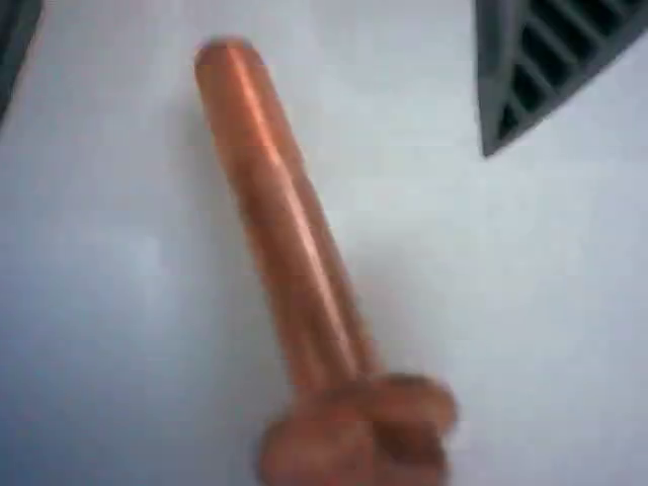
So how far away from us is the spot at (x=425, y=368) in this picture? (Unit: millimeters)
177

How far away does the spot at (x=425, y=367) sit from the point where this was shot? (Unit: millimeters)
177

